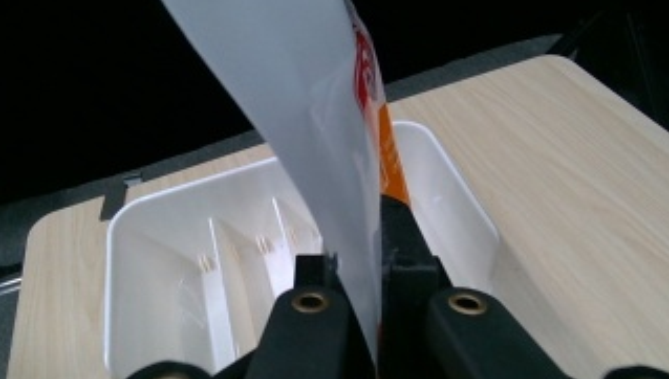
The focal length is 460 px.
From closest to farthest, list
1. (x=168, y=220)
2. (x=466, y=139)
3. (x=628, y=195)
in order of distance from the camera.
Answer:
(x=168, y=220)
(x=628, y=195)
(x=466, y=139)

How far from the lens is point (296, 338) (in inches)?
2.48

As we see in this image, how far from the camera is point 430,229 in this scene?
36.5 cm

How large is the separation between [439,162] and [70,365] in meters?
0.316

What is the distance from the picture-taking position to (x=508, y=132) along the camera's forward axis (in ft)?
1.477

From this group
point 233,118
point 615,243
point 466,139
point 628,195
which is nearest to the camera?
point 615,243

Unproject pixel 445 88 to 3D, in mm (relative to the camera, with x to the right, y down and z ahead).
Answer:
(121, -110, 505)

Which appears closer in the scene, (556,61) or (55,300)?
(55,300)

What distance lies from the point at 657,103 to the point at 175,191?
4.387 feet

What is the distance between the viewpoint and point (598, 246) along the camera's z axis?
0.358 m

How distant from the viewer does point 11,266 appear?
3.908ft

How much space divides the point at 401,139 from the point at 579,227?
16.3cm

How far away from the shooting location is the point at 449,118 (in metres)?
0.473

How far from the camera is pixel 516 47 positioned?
1402 mm

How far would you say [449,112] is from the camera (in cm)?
48.0

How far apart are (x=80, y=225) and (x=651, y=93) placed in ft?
4.446

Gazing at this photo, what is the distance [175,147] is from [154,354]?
3.153ft

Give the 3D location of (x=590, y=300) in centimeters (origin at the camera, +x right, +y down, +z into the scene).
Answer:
(18.2, 7.9, 32.9)

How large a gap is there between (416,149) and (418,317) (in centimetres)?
27.8

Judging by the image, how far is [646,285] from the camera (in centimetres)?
33.2

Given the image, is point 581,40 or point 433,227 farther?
point 581,40

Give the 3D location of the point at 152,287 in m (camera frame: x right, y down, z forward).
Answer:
(-0.135, 0.073, 0.330)

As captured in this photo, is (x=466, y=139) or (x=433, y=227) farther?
(x=466, y=139)
